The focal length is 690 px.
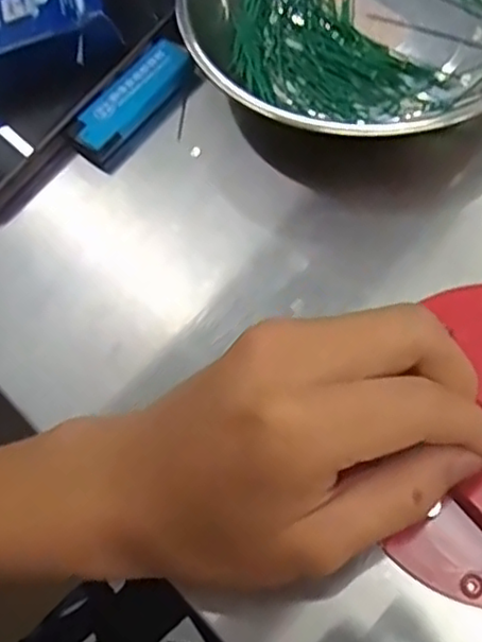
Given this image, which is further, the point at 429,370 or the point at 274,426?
the point at 429,370

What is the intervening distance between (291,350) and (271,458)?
3.2 centimetres

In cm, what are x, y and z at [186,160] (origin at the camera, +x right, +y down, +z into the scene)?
(-2.7, -8.0, 34.4)

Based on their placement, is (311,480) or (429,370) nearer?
(311,480)

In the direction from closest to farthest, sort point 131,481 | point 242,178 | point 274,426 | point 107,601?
point 274,426 → point 131,481 → point 242,178 → point 107,601

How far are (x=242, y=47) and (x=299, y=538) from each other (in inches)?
9.88

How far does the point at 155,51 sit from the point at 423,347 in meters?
0.230

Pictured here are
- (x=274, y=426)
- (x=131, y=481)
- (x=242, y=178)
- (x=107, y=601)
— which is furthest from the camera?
(x=107, y=601)

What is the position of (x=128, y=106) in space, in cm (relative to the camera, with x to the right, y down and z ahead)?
(-5.6, -10.8, 35.0)

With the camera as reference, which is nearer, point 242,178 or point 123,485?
point 123,485

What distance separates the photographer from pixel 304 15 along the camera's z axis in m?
0.363

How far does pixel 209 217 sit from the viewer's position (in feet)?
1.096

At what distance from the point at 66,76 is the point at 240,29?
9.3 centimetres

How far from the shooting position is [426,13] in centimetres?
35.0

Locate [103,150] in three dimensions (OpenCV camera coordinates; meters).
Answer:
(-0.068, -0.085, 0.346)

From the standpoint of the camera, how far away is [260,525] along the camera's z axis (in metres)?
0.205

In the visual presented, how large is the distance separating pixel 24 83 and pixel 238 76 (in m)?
0.110

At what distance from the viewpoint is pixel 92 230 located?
0.339 metres

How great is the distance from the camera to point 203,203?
33.6cm

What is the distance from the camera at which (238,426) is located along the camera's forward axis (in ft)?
0.637

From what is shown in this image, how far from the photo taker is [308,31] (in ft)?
1.164

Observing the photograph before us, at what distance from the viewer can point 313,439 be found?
0.623 ft

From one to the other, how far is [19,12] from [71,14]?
0.033 metres
